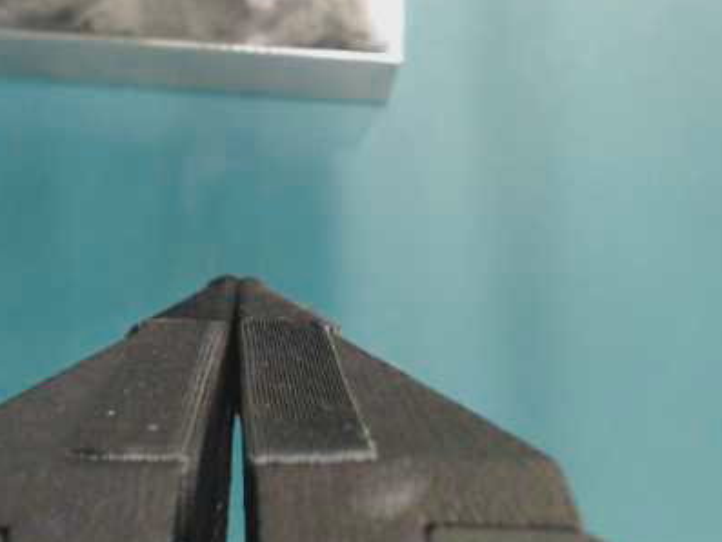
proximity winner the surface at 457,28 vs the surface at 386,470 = The surface at 386,470
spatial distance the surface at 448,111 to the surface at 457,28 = 2.9 centimeters
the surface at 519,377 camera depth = 31.3 centimeters
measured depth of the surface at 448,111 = 34.0 centimeters
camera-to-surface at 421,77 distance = 34.3 centimeters
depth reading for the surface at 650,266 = 33.0 centimeters
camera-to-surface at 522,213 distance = 33.1 centimeters
